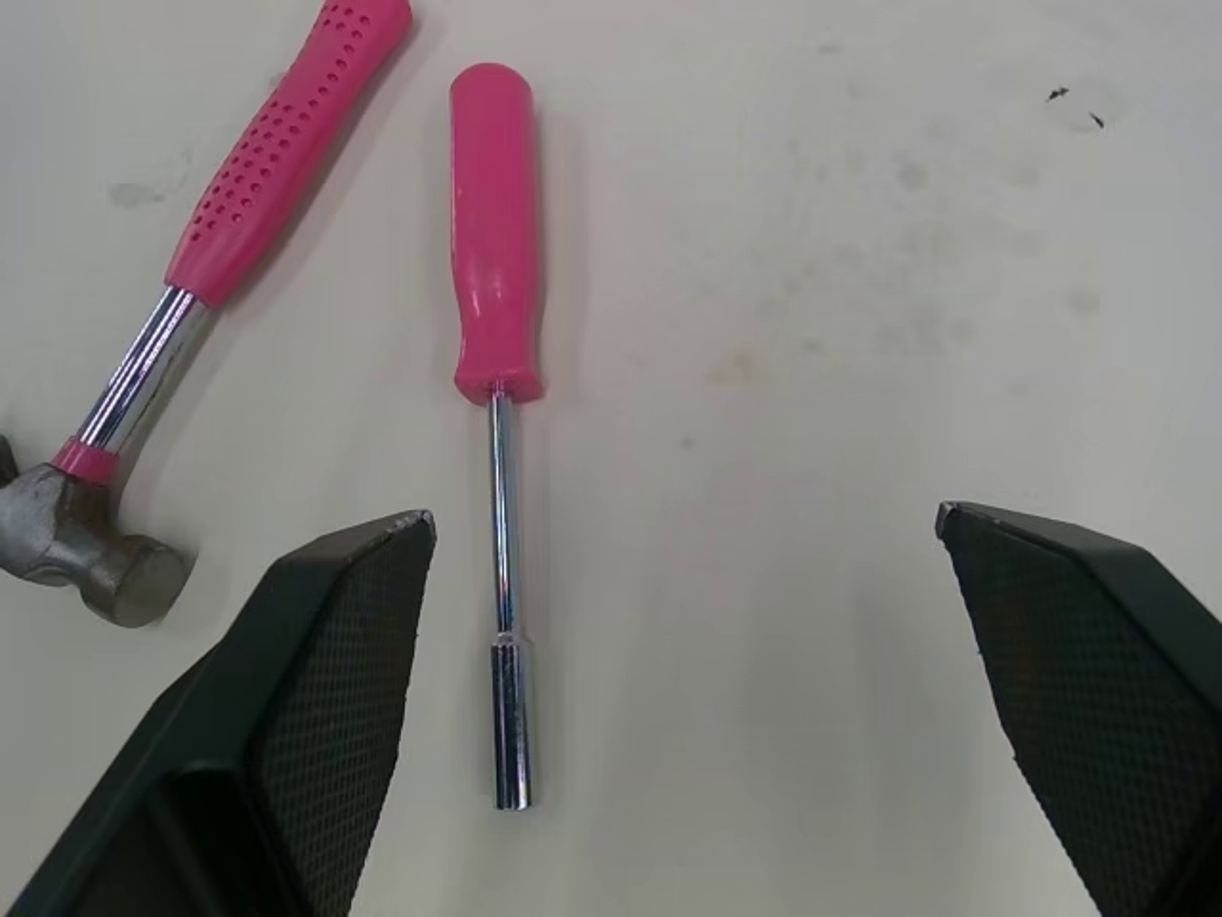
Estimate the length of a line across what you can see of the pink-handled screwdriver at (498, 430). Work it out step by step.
Real size ≈ 16.4 cm
Edges: (493, 65), (504, 808)
Apparent size = √((504 - 493)² + (808 - 65)²) = 743 px
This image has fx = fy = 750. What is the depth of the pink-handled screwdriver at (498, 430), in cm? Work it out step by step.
Distance = focal length × real size / apparent size = 750 × 16.4 / 743 = 16.6 cm
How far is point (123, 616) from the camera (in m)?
0.16
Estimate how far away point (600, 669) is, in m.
0.15
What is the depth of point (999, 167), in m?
0.17
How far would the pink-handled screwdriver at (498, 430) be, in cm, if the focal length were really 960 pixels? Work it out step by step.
Distance = focal length × real size / apparent size = 960 × 16.4 / 743 = 21.2 cm
